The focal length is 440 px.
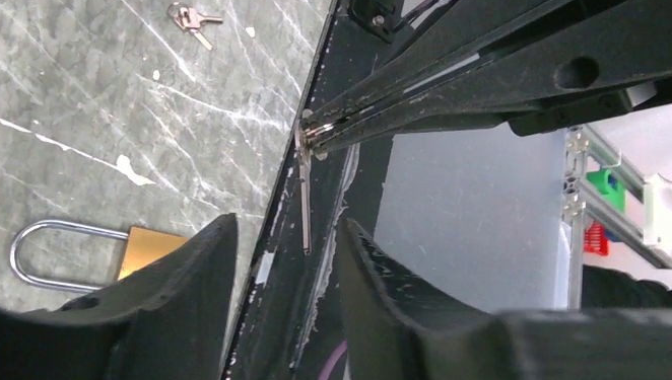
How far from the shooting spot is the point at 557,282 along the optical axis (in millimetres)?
707

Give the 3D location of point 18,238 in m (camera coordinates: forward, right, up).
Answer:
(0.272, -0.207, -0.032)

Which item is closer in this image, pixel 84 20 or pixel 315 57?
pixel 84 20

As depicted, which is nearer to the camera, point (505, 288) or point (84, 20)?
point (84, 20)

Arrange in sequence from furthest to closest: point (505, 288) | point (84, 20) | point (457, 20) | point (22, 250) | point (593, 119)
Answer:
point (505, 288) > point (84, 20) > point (22, 250) > point (593, 119) > point (457, 20)

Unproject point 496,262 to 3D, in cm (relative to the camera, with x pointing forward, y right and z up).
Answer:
(60.7, 21.5, -9.7)

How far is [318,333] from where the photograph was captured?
0.411 m

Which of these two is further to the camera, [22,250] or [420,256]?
[420,256]

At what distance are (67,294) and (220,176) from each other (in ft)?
0.477

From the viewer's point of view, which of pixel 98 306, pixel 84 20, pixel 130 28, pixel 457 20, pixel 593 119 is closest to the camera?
pixel 98 306

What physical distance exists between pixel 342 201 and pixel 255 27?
0.625 feet

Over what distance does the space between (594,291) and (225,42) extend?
2.700 feet

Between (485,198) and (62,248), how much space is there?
50.6 cm

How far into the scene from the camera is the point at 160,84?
34.8 cm

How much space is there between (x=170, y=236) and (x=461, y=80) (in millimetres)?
268

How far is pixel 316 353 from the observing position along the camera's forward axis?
40.6 cm

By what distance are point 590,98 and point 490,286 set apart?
490mm

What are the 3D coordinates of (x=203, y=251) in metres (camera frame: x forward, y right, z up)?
(0.104, -0.032, -0.015)

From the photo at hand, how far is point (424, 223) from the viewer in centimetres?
52.4

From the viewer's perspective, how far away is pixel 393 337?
0.056 meters

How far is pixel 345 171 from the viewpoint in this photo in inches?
17.99

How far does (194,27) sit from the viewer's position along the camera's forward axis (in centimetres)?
37.0

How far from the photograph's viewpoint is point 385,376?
0.057 meters
